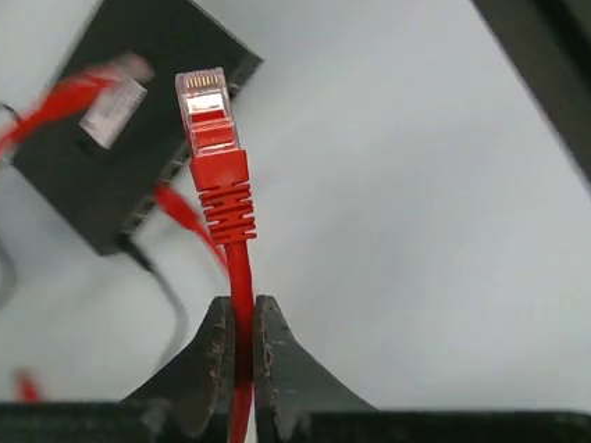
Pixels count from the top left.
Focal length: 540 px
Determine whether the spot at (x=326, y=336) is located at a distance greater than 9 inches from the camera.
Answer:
Yes
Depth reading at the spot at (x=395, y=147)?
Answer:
Estimated at 12.1 inches.
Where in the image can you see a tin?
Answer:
There isn't a tin in this view.
